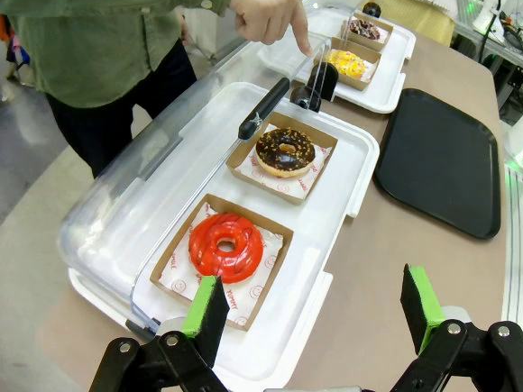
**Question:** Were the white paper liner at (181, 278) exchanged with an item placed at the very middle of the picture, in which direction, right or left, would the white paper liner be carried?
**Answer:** right

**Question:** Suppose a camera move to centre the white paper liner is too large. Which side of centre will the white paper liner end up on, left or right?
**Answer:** right

